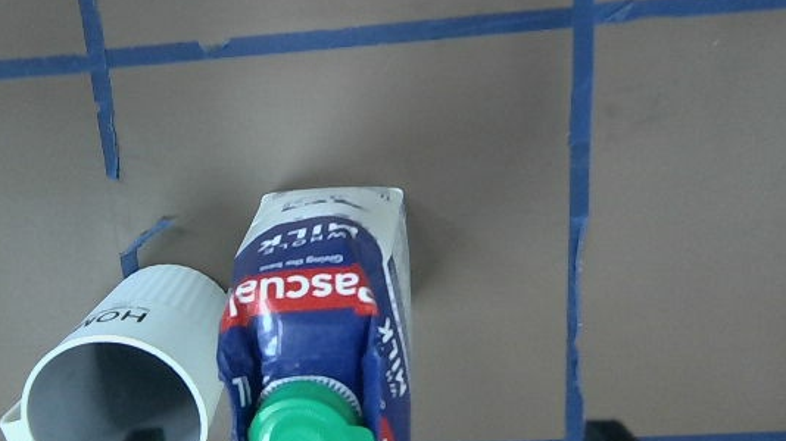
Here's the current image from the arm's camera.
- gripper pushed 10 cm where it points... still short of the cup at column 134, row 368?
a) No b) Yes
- b
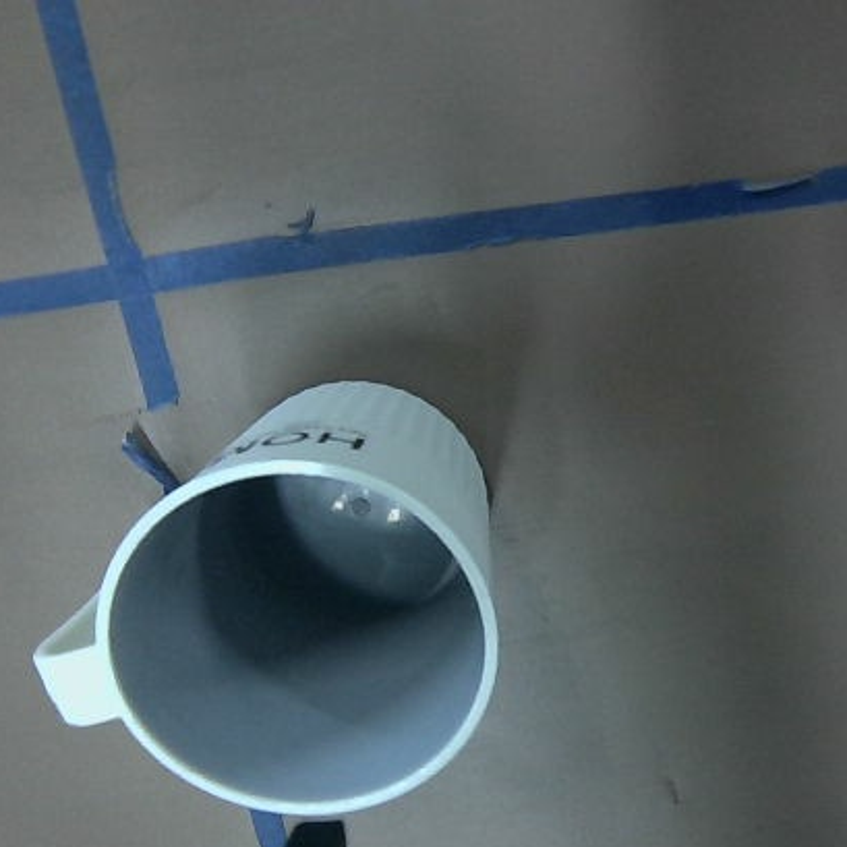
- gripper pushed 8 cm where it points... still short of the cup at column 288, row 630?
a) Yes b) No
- a
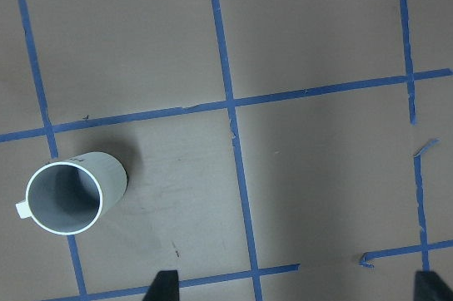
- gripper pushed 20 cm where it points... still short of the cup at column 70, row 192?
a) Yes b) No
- a
